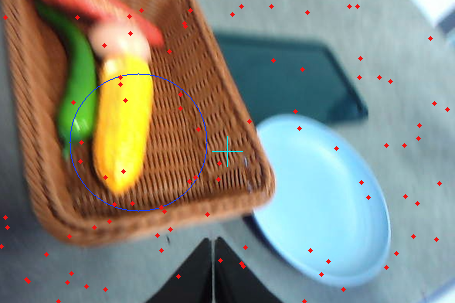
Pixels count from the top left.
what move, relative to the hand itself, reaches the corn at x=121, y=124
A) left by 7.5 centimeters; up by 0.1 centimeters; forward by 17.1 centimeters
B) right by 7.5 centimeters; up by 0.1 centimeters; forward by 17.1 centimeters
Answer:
A
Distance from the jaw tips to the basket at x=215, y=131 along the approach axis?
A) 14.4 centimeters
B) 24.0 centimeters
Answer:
B
